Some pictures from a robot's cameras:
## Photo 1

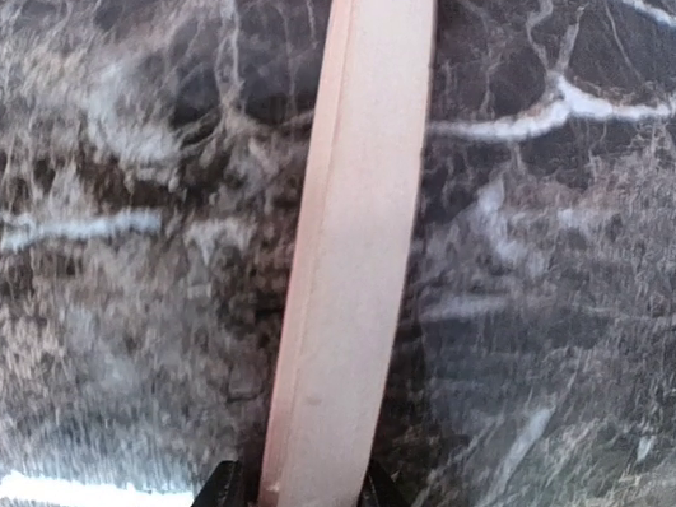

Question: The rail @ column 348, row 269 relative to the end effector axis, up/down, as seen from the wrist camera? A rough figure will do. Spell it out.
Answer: five centimetres up

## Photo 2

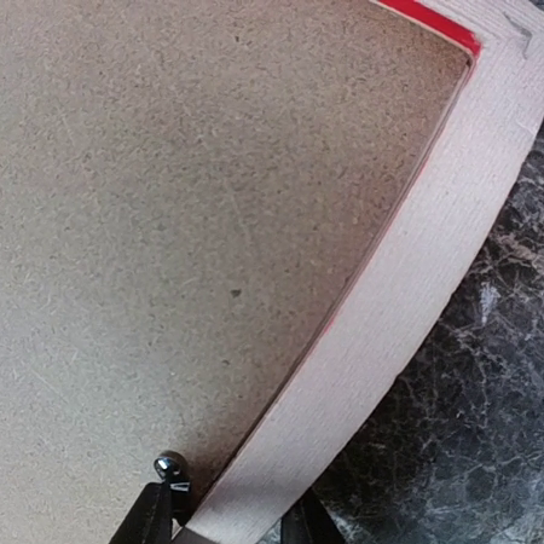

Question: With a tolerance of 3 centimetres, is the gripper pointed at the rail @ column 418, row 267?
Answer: no

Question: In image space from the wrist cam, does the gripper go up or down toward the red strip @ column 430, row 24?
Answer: up

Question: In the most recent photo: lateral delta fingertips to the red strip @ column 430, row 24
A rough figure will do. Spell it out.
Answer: five centimetres right

